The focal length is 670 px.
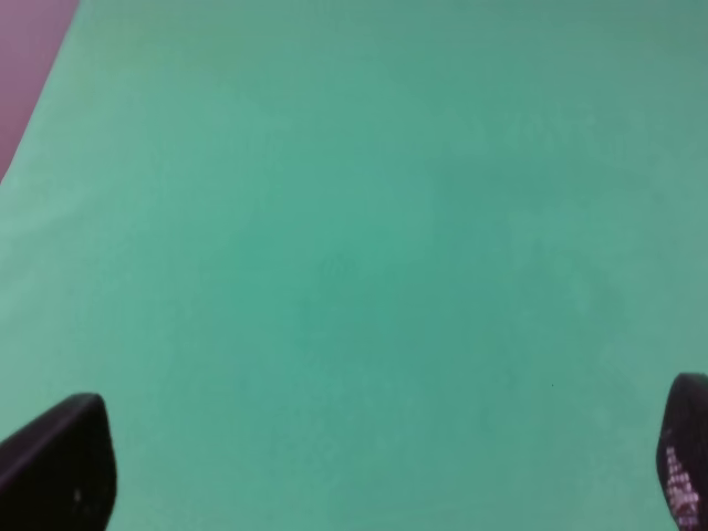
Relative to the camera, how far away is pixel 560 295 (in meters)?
0.350

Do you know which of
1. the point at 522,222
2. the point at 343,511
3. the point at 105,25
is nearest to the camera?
the point at 343,511

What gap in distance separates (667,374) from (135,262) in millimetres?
277

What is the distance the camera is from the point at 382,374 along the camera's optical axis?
1.084 ft

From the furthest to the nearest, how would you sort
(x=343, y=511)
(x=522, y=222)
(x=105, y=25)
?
1. (x=105, y=25)
2. (x=522, y=222)
3. (x=343, y=511)

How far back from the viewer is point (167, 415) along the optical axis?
12.68 inches

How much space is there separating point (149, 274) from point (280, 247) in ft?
0.233

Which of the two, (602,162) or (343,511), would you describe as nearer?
(343,511)

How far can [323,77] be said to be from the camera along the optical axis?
43.5cm

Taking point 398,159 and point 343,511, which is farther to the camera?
point 398,159

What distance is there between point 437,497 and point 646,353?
0.416 feet

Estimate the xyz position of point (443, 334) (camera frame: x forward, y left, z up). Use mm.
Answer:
(341, -46, -37)

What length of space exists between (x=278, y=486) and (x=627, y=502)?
6.09 inches

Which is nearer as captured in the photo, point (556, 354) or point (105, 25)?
point (556, 354)

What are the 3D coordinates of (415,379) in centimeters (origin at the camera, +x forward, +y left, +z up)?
(32.9, -3.1, -5.8)

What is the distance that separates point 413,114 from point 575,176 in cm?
10.4

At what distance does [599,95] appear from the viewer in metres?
0.421

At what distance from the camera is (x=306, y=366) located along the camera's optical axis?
0.333m

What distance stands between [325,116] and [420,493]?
230 mm

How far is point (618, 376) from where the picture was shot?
328 millimetres

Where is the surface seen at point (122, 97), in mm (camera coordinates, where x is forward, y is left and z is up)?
(429, 146, 103)

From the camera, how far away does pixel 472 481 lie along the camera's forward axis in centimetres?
30.4

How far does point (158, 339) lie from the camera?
0.343 metres
